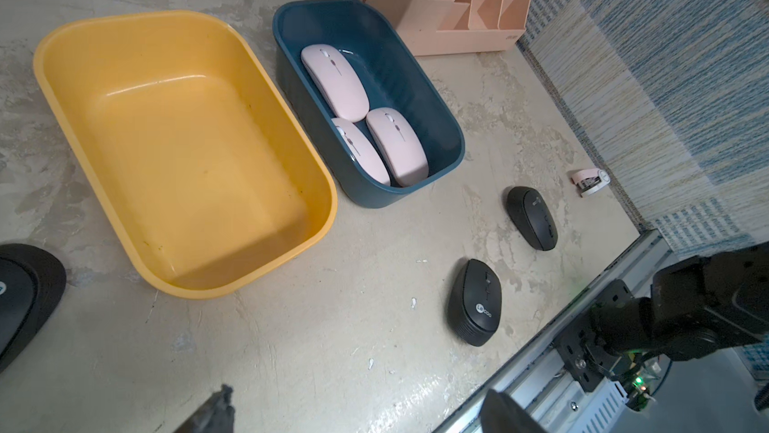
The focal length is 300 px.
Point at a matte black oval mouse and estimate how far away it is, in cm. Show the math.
Location: (476, 292)
Endpoints: (466, 341), (485, 264)
Size in pixels = √((485 − 466)² + (341 − 264)²) = 79 px
Real size ≈ 8.9 cm
Distance = focal length × real size / size in pixels = 300 × 8.9 / 79 = 33.8 cm
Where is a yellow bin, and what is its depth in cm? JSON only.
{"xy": [214, 187], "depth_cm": 29.5}
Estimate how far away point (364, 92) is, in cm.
38.0
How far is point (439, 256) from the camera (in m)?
0.371
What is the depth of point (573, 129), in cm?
60.6
